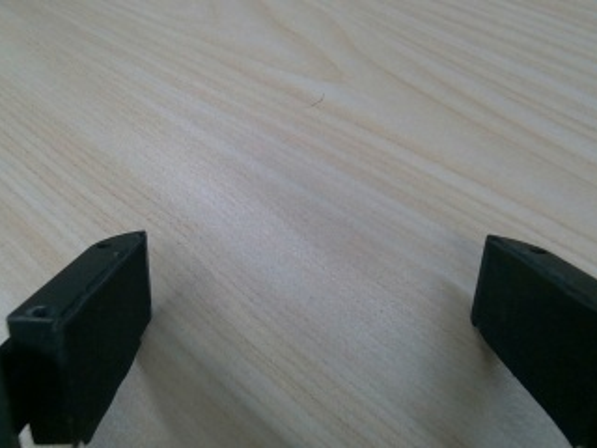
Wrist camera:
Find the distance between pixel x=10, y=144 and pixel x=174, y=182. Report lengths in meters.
Somewhere around 0.057 m.

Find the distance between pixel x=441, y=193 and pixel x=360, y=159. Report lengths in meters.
Somewhere around 0.026 m.

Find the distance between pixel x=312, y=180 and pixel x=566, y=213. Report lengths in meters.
Somewhere around 0.076 m.

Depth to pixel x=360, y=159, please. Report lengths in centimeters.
Approximately 13.0 cm.

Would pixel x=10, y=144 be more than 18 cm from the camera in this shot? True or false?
false

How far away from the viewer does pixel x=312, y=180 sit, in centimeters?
12.5 cm or so.

